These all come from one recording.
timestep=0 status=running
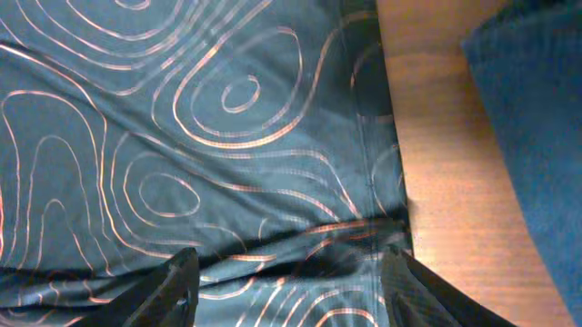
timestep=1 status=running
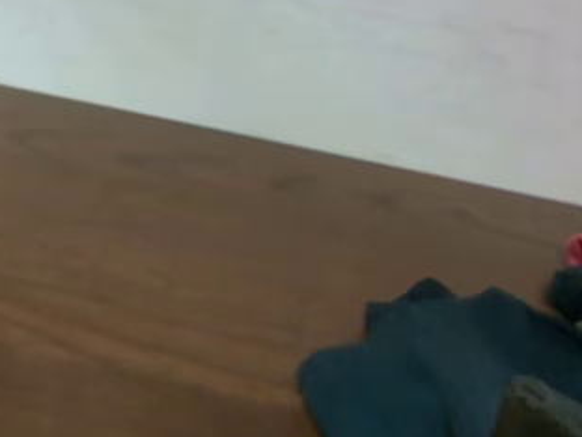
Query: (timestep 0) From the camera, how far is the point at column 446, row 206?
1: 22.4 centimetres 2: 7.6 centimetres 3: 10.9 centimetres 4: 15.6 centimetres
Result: 4: 15.6 centimetres
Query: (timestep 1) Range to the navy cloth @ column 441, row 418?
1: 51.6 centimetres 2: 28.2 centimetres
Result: 2: 28.2 centimetres
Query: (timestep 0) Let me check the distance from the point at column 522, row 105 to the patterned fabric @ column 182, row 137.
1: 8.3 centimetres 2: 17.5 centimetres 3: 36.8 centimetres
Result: 2: 17.5 centimetres
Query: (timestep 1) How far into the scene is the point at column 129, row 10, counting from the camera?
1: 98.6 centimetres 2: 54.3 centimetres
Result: 2: 54.3 centimetres
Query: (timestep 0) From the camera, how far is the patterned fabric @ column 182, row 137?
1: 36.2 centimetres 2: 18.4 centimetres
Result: 2: 18.4 centimetres
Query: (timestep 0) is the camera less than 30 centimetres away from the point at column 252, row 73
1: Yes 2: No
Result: 1: Yes
